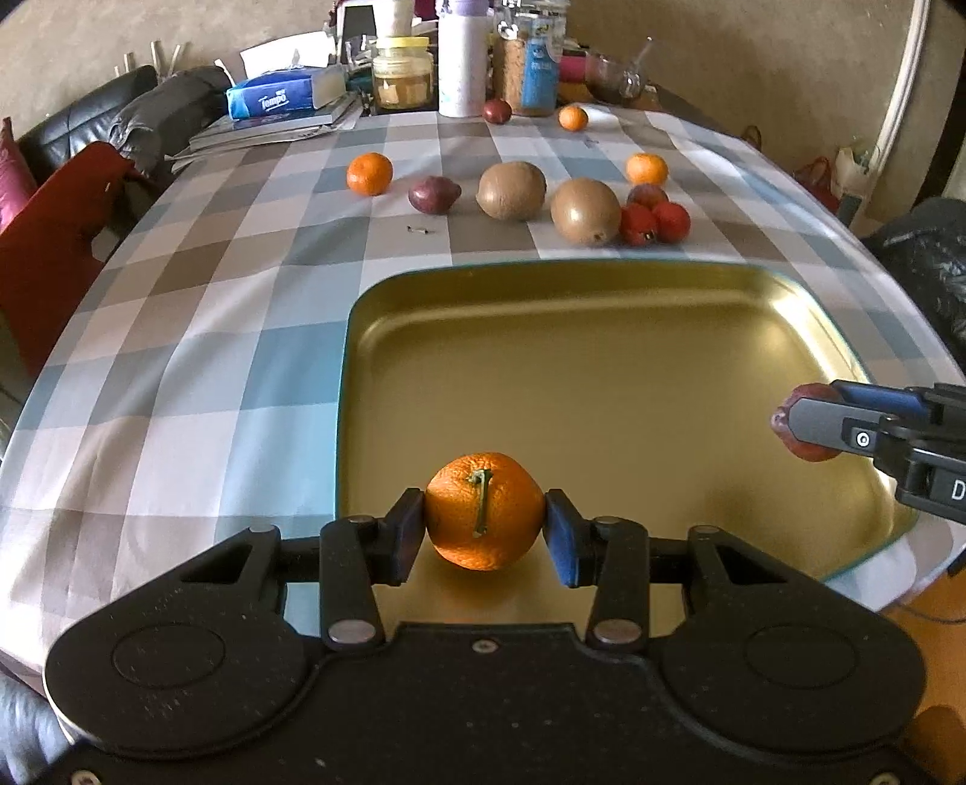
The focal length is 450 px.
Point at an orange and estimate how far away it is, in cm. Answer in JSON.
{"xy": [484, 505], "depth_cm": 12.9}
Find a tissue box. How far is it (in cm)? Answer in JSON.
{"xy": [293, 88], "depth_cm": 48.6}
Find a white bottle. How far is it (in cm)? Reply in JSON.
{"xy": [464, 25], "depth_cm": 42.4}
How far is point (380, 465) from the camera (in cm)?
20.2
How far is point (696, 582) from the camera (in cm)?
7.7
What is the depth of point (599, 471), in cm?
20.6
